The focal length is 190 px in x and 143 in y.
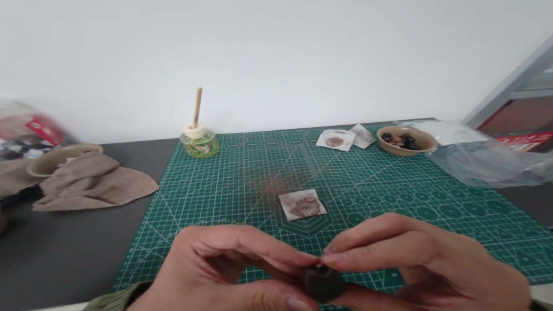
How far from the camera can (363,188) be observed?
33.8cm

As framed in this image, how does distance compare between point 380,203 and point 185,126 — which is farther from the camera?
point 185,126

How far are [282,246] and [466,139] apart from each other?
1.624ft

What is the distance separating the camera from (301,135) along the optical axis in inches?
19.06

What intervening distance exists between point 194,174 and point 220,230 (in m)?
0.275

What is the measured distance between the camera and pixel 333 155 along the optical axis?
1.374 feet

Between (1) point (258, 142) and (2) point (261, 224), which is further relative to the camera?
(1) point (258, 142)

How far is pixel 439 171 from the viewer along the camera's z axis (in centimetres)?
37.8

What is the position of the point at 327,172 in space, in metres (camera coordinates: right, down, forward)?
(0.100, 0.045, 0.376)

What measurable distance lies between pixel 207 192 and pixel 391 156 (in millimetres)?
388

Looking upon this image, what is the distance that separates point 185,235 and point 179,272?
0.097 feet

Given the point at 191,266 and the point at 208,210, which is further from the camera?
the point at 208,210

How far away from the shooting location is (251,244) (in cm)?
11.8

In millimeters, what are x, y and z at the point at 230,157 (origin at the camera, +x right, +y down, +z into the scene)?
(-99, 7, 414)

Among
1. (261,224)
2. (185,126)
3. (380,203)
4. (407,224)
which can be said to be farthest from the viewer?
(185,126)

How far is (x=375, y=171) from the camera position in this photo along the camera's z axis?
378 millimetres

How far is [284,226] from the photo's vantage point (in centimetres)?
27.8

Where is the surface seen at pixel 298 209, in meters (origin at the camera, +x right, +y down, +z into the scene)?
(0.035, 0.116, 0.301)

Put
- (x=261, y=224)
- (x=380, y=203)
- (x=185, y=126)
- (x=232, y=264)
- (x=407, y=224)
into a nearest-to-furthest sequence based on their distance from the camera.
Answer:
(x=407, y=224), (x=232, y=264), (x=261, y=224), (x=380, y=203), (x=185, y=126)

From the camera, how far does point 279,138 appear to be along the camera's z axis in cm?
47.4

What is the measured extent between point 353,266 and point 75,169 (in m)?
0.447

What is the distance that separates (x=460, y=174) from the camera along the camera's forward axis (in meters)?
0.349

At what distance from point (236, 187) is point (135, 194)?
17.6 centimetres
